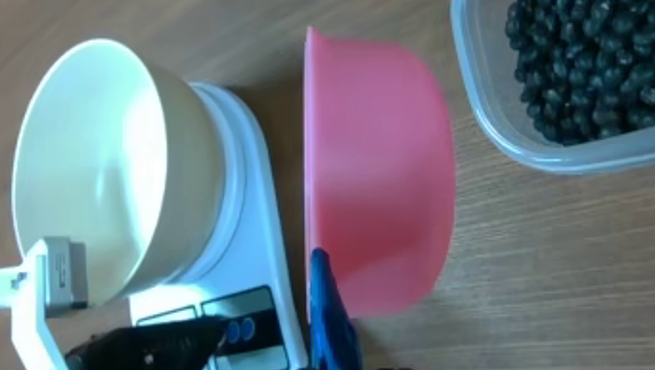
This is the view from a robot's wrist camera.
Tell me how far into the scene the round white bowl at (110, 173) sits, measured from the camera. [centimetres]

Roughly 47.0 centimetres

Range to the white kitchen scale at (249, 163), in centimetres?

Roughly 41.4 centimetres

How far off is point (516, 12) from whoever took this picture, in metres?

Roughly 0.289 metres

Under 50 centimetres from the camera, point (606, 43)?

Yes

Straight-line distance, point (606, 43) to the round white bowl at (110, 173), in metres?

Roughly 0.356 metres

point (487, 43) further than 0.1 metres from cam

Yes

